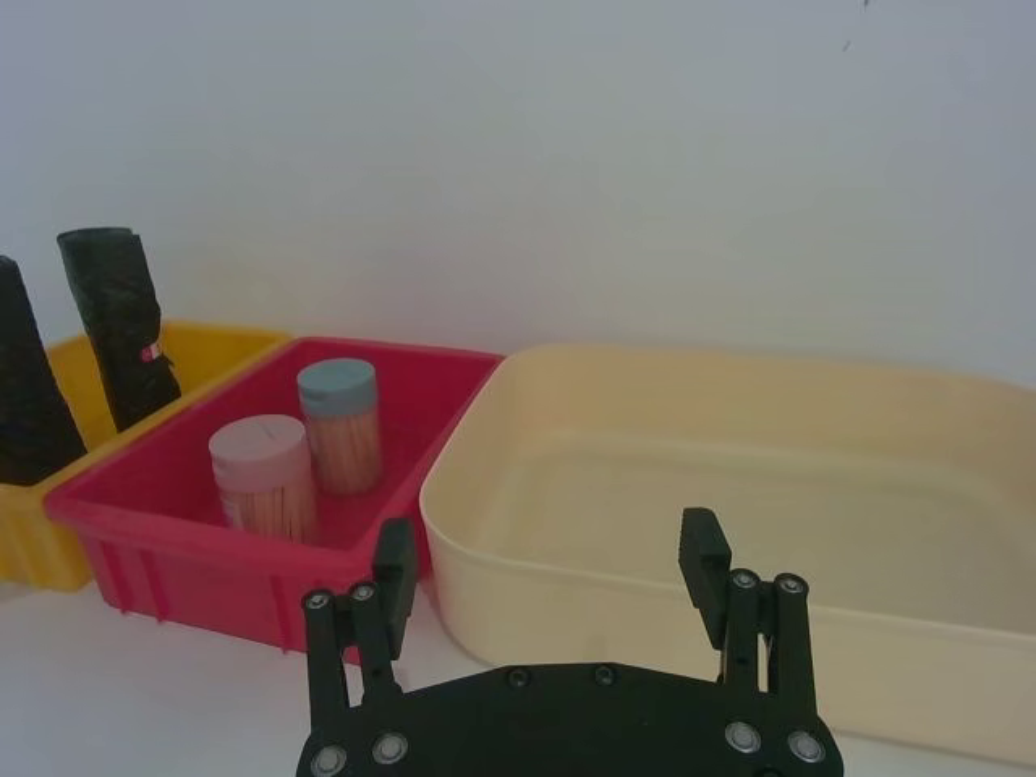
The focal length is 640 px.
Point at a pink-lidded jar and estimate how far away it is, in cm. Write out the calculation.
Location: (261, 452)
Endpoints: (220, 488), (311, 474)
Apparent size = √((311 - 220)² + (488 - 474)²) = 92 px
Physical size ≈ 4.3 cm
Depth = focal length × physical size / apparent size = 640 × 4.3 / 92 = 29.9 cm
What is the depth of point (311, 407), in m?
0.359
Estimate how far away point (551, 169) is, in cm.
41.6
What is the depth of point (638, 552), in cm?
34.5
